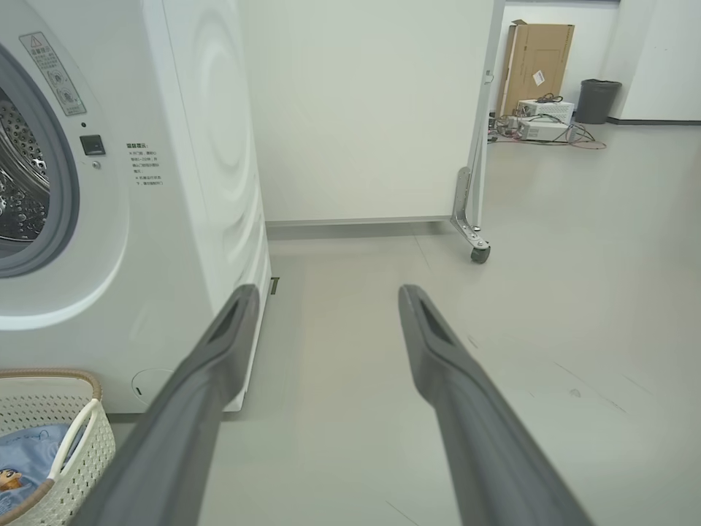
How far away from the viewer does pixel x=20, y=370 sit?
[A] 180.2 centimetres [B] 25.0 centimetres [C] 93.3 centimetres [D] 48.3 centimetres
[D]
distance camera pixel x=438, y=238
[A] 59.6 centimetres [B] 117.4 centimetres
[B]
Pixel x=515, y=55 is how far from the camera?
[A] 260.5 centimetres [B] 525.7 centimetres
[A]
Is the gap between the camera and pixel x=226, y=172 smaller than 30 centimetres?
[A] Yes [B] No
[B]
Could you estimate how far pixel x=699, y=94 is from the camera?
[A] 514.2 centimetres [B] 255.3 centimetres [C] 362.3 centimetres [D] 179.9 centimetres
[B]
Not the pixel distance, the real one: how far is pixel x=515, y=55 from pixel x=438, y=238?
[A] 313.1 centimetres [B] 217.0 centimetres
[B]
